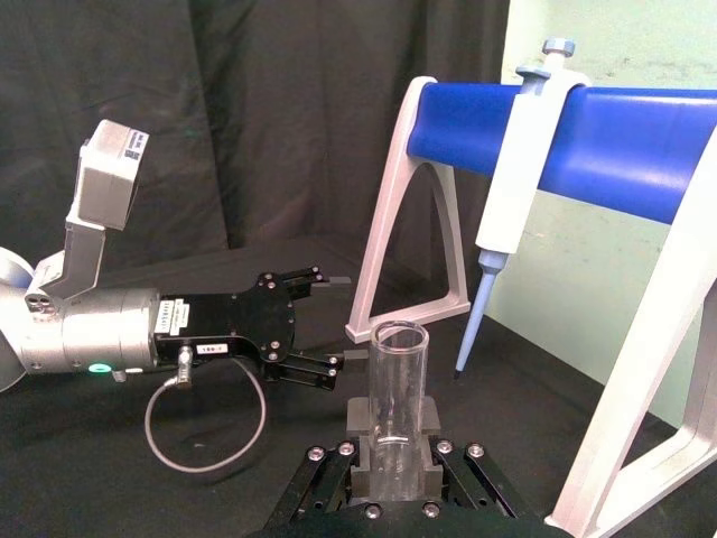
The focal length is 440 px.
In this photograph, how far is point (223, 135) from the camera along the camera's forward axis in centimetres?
69.2

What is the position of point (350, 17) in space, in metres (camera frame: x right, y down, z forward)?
(-0.012, -0.398, 0.691)

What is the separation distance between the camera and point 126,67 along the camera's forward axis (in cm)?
59.3

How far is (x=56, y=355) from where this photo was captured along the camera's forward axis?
284 millimetres

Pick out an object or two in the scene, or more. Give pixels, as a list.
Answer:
- tube (399, 387)

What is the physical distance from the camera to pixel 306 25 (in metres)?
0.677

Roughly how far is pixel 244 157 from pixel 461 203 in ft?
1.352

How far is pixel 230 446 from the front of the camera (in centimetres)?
36.3

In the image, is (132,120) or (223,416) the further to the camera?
(132,120)

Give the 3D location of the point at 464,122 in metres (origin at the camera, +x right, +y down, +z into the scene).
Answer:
(0.090, -0.125, 0.372)

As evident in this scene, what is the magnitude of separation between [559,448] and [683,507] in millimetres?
86

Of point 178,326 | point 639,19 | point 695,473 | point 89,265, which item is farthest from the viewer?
point 639,19

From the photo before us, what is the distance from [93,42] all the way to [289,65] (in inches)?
10.54

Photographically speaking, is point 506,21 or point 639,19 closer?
point 639,19

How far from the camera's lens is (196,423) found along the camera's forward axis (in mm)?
386

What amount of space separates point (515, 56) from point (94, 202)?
0.766 m

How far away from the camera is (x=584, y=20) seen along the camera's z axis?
0.663 m

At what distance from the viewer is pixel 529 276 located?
0.863m
